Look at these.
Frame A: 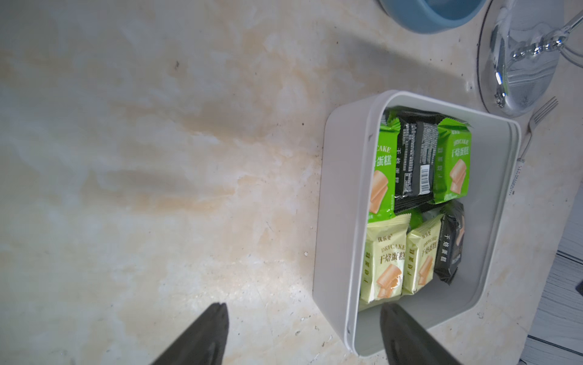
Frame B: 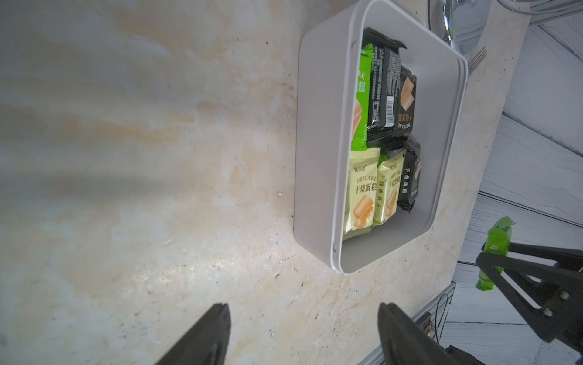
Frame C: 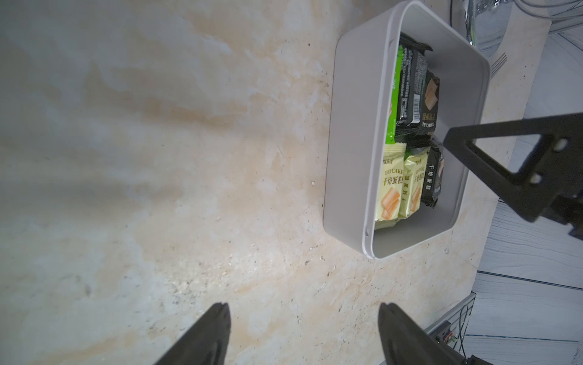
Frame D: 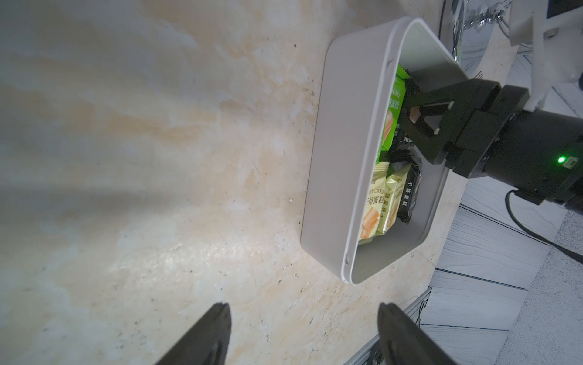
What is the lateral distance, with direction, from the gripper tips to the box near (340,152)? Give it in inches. Close to 1.3 inches right.
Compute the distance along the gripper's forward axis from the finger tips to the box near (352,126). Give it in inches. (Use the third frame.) 4.3 inches more.
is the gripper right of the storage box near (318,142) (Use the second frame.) No
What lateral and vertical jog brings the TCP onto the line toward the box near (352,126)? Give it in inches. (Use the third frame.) The move is 1.8 inches right and 2.2 inches up.
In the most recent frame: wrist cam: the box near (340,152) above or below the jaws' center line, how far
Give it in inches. You need 1.7 inches up.
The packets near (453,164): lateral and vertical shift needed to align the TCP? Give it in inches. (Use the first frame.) About 5.6 inches right and 1.0 inches up.
